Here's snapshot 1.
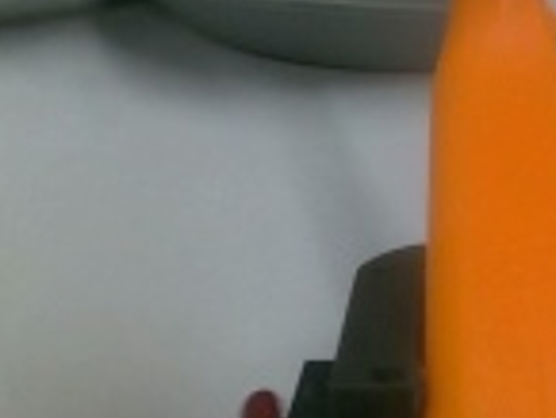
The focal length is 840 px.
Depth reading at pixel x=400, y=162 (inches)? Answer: 9.2
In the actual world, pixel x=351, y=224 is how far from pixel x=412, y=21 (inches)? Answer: 2.9
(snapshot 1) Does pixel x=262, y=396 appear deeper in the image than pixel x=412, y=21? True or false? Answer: False.
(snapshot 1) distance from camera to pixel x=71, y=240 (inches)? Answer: 8.9
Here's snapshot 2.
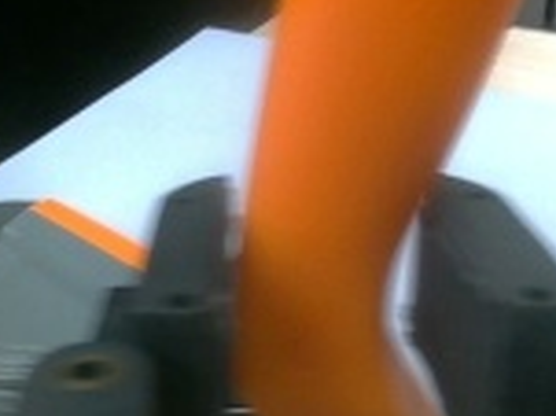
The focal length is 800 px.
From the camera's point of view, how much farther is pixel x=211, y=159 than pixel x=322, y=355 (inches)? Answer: 14.1
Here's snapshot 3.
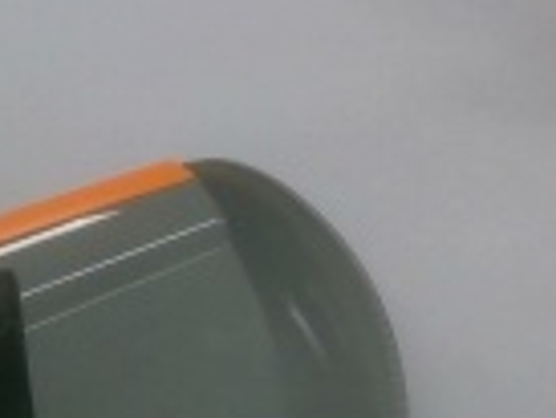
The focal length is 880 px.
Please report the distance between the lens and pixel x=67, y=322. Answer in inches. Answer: 8.3
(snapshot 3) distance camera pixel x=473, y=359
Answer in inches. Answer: 8.5
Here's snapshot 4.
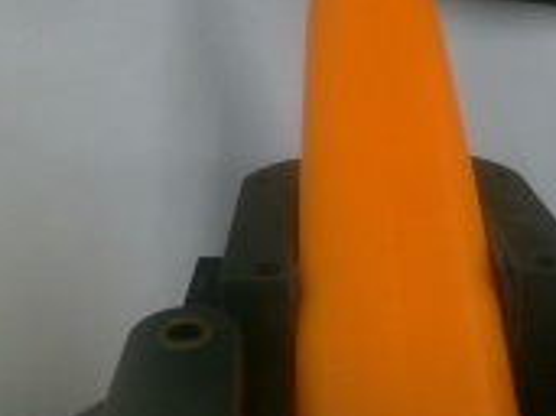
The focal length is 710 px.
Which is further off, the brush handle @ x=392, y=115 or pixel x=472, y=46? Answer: pixel x=472, y=46
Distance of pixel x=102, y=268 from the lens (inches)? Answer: 6.2
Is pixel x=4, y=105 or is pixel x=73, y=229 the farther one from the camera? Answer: pixel x=4, y=105
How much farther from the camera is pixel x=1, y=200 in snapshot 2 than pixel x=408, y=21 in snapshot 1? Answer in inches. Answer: 8.6
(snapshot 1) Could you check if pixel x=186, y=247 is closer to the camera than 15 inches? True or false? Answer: True.
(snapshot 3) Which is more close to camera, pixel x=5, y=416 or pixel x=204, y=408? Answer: pixel x=5, y=416
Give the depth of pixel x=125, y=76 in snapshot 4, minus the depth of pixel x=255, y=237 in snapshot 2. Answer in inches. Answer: 4.4
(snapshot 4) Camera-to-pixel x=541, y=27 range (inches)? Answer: 8.9
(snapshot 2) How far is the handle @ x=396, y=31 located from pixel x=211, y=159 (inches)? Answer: 14.7
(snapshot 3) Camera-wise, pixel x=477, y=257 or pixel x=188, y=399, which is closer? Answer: pixel x=188, y=399
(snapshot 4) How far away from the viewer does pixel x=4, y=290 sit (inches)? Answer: 6.0
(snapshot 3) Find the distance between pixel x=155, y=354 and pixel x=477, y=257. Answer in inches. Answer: 3.7
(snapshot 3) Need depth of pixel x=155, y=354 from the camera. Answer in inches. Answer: 8.1
